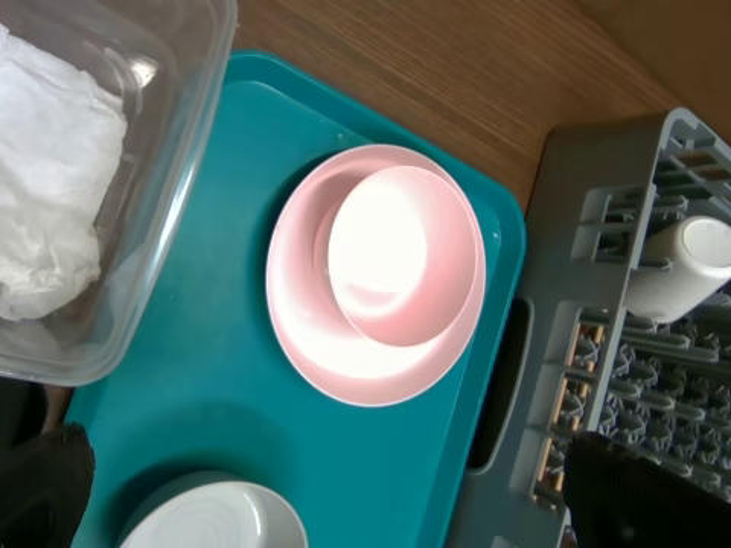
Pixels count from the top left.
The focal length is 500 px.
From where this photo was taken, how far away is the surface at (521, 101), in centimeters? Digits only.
45.1
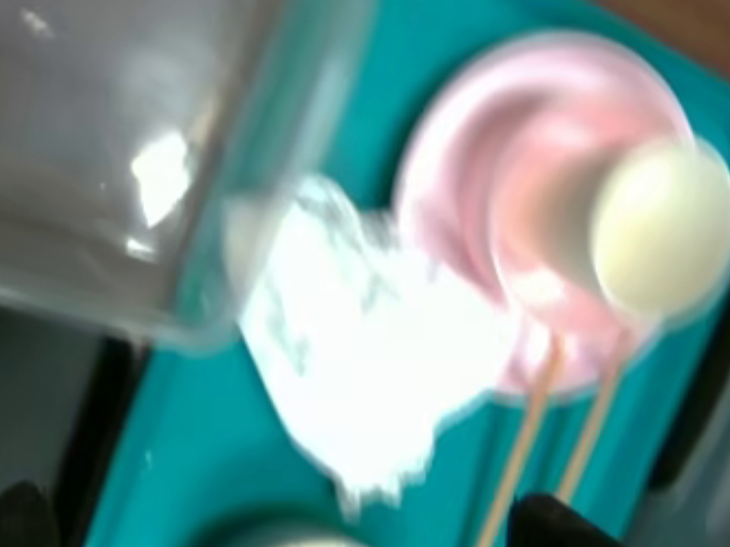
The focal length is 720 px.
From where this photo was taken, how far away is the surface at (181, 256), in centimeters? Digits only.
31.5
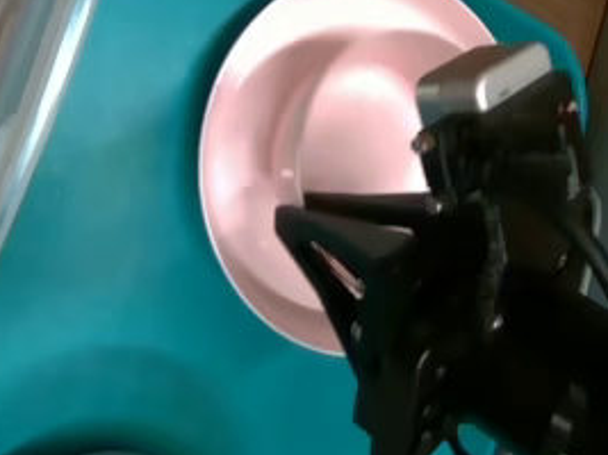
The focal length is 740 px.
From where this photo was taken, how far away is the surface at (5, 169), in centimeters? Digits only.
19.9
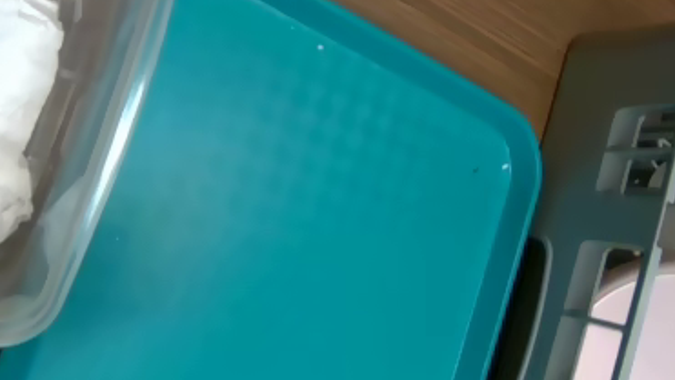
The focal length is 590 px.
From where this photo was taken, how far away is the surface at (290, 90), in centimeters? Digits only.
35.0
